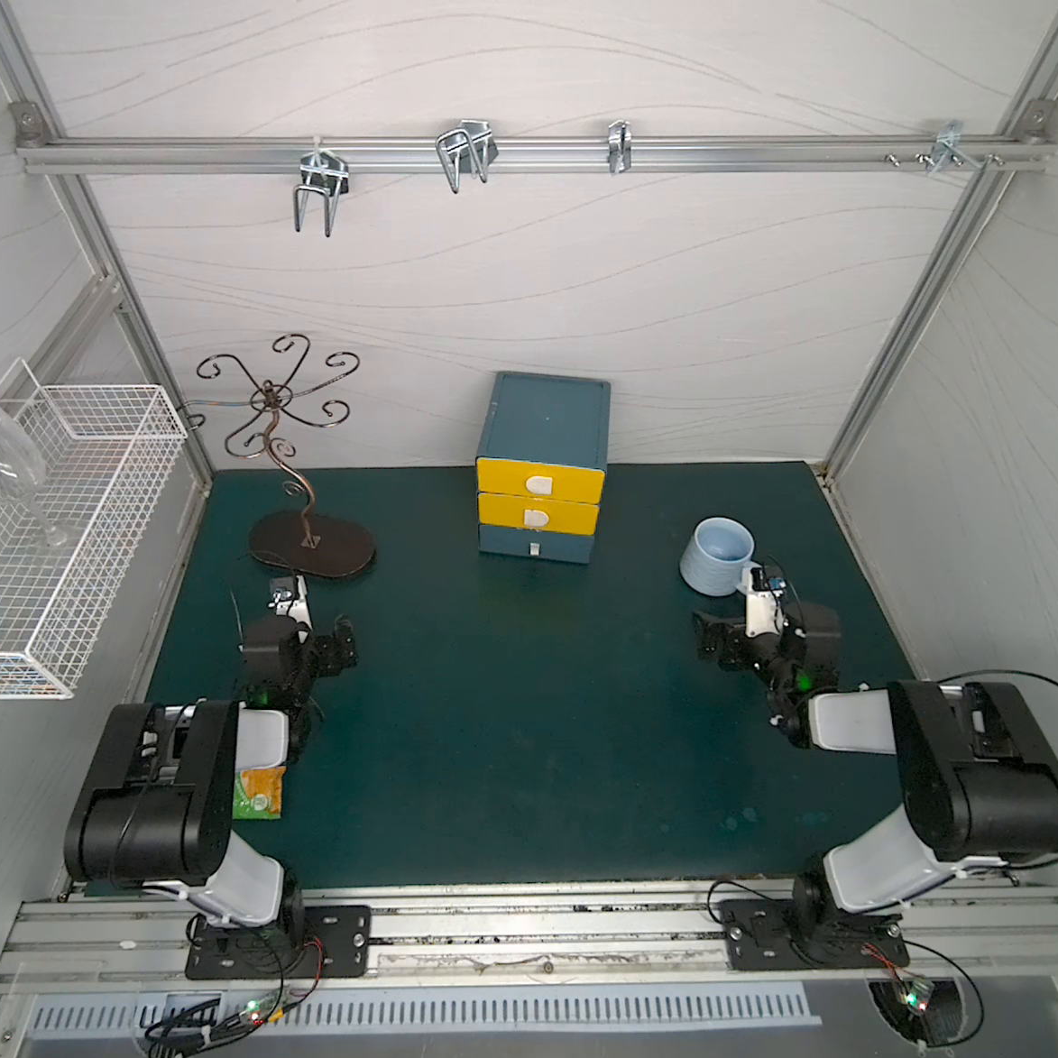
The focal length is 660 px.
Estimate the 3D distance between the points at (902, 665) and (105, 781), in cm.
103.6
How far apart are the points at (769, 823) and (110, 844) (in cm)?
74.3
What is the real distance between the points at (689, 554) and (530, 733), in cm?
38.4
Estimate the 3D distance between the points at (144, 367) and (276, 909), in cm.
82.3
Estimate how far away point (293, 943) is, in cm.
67.7
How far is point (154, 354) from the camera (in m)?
1.038
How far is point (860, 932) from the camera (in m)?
0.695
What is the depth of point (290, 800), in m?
0.859
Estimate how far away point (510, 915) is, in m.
0.779
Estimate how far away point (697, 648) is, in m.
0.901
